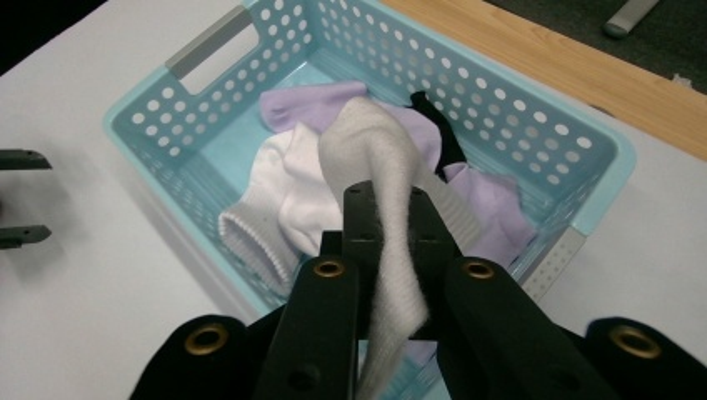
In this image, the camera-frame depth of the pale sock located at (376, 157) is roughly 12.6 centimetres.
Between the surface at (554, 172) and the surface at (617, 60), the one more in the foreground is the surface at (554, 172).
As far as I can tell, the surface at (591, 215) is 19.1 centimetres from the camera.
